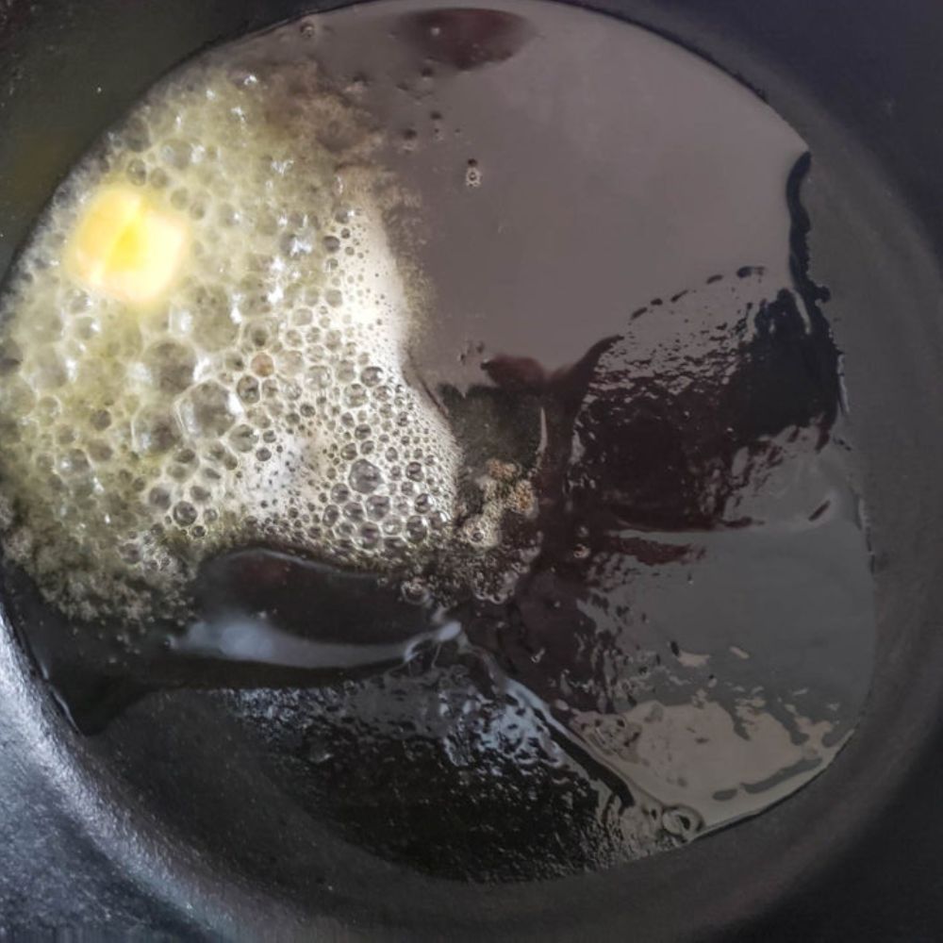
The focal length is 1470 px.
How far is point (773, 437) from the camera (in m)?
0.33
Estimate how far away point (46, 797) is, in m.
0.33
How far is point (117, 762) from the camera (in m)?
0.33
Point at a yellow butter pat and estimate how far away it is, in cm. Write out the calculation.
Pixel: (126, 246)
Edge pixels: (75, 227), (179, 265)
Size in the image = √((179 − 75)² + (265 − 227)²) = 111 px
Actual size ≈ 2.5 cm
Depth = focal length × actual size ÷ size in the image = 1470 × 2.5 ÷ 111 = 33.1 cm
